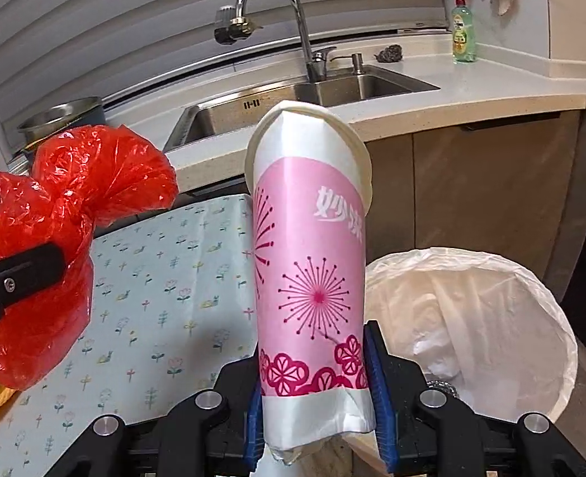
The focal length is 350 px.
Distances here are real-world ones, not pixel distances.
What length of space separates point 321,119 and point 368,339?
0.210 ft

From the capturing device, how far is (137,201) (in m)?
0.181

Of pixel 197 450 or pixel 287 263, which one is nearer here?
pixel 197 450

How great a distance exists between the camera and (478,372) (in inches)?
15.93

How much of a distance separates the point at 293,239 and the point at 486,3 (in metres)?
1.157

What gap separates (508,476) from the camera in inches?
2.03

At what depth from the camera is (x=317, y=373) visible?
0.252 feet

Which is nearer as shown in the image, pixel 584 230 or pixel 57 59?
pixel 584 230

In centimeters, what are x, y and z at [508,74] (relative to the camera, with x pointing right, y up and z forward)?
(55.1, 43.7, 70.3)

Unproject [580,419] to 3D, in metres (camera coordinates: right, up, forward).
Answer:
(0.829, -0.529, 0.646)

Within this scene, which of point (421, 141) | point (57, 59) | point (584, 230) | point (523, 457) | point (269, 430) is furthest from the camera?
point (57, 59)

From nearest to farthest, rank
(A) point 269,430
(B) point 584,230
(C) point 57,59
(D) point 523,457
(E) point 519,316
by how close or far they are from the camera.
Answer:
1. (D) point 523,457
2. (A) point 269,430
3. (E) point 519,316
4. (B) point 584,230
5. (C) point 57,59

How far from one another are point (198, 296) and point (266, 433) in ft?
1.015

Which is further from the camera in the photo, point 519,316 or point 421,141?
point 421,141

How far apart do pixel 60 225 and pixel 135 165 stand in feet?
0.191

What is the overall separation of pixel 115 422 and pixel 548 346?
355 millimetres

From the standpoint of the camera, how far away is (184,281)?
392mm

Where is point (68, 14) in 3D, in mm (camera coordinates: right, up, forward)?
(-736, 712, 760)

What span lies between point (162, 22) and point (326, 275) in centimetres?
111.6

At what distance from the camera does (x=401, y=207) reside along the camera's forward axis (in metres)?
0.655

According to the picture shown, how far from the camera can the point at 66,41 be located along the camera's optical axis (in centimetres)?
80.9

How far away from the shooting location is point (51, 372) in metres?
0.312

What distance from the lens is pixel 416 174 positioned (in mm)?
618
